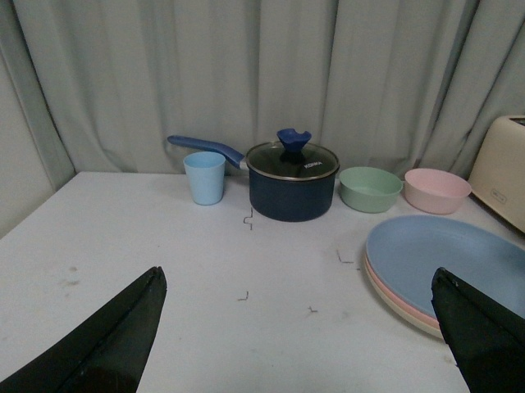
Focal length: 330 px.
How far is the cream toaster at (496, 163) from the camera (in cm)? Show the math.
Actual size ≈ 17.6 cm
Opposite edges: (496, 119), (496, 212)
Apparent size = 212 - 119 = 93 px
Depth = focal length * actual size / apparent size = 330 * 17.6 / 93 = 62.5 cm
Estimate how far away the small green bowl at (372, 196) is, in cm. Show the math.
Actual size ≈ 11.4 cm
Opposite edges: (340, 189), (400, 189)
Apparent size = 400 - 340 = 60 px
Depth = focal length * actual size / apparent size = 330 * 11.4 / 60 = 62.7 cm
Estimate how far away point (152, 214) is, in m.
0.591
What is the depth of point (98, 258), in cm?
49.4
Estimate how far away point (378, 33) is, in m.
0.537
